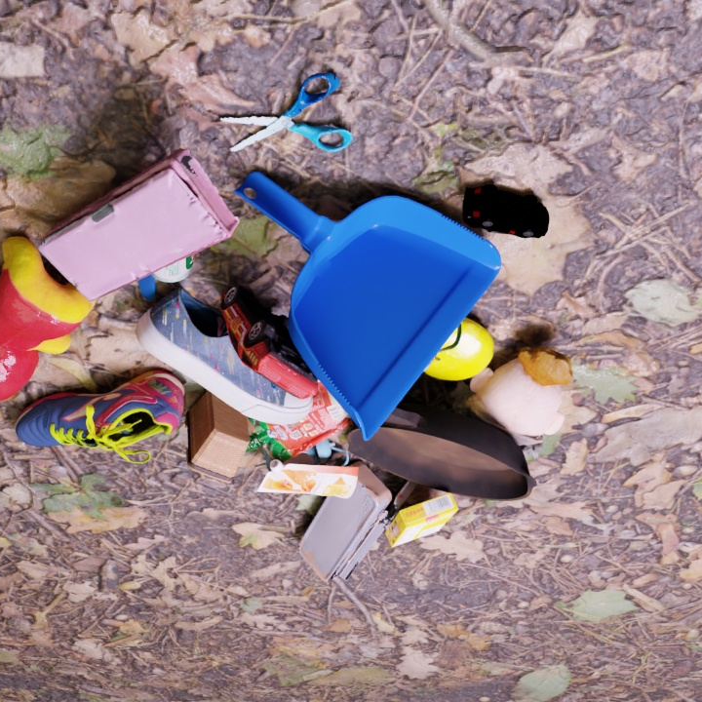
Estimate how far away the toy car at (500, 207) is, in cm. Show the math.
Endpoints: (462, 202), (549, 218)
Physical size ≈ 8.9 cm
Apparent size = √((549 − 462)² + (218 − 202)²) = 88 px
Focal length ≈ 890 px
Depth = focal length × physical size / apparent size = 890 × 8.9 / 88 = 90.0 cm
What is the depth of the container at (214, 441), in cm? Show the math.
Endpoints: (214, 395), (214, 477)
Physical size ≈ 10.3 cm
Apparent size = 477 − 395 = 82 px
Depth = focal length × physical size / apparent size = 890 × 10.3 / 82 = 111.8 cm
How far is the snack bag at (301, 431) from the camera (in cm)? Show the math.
Endpoints: (247, 449), (340, 405)
Physical size ≈ 13.1 cm
Apparent size = √((340 − 247)² + (449 − 405)²) = 103 px
Depth = focal length × physical size / apparent size = 890 × 13.1 / 103 = 113.2 cm
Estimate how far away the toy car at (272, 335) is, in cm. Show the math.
Endpoints: (239, 285), (297, 397)
Physical size ≈ 13.4 cm
Apparent size = √((297 − 239)² + (397 − 285)²) = 126 px
Depth = focal length × physical size / apparent size = 890 × 13.4 / 126 = 94.7 cm
